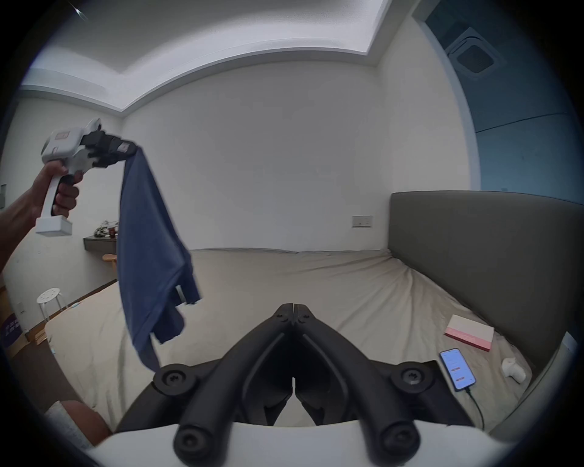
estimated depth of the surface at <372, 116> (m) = 1.19
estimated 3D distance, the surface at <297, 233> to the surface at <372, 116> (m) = 1.26
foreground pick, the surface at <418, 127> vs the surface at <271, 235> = surface at <418, 127>
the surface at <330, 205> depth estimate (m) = 1.37
